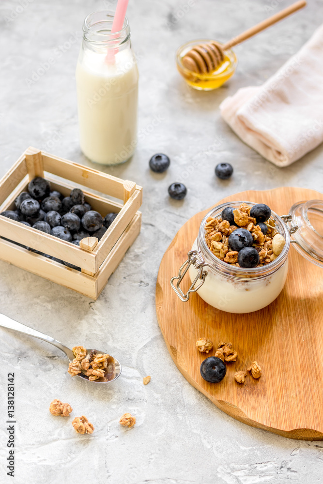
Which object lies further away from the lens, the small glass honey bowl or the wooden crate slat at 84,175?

the small glass honey bowl

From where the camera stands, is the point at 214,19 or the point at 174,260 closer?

the point at 174,260

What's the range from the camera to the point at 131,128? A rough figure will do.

65 cm

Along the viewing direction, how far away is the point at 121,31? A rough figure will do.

58 cm

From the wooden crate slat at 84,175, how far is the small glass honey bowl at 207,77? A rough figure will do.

20 cm

